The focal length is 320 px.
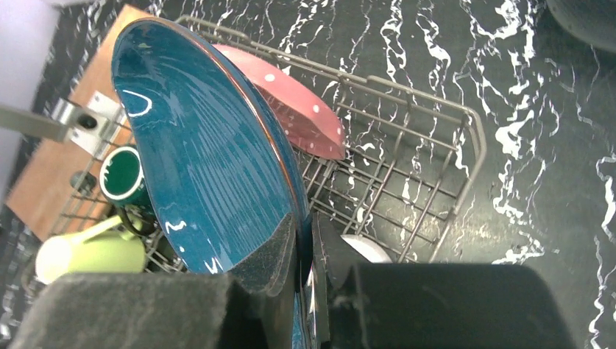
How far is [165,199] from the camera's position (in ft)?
0.716

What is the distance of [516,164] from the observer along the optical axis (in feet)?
1.155

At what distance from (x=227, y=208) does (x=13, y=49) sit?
29.80 inches

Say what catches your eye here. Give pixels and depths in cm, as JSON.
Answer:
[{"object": "blue squarish dish", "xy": [210, 160], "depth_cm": 18.5}, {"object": "black disc", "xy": [585, 20], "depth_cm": 35.9}]

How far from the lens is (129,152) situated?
1.336 ft

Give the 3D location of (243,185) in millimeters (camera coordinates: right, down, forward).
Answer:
(-35, 6, 175)

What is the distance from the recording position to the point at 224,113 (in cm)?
15.9

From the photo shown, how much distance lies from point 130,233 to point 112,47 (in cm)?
37.1

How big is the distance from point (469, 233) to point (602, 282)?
12.3 cm

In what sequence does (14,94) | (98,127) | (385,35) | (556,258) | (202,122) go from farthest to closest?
(14,94) → (98,127) → (385,35) → (556,258) → (202,122)

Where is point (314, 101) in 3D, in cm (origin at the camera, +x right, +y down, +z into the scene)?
(0.6, -6.3, 27.6)

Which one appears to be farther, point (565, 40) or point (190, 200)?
point (565, 40)

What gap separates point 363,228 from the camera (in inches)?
15.32

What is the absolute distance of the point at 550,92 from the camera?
1.172ft

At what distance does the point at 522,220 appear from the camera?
0.338 m

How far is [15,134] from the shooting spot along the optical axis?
0.647 meters

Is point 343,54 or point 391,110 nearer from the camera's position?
point 391,110

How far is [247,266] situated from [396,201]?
1.067 feet
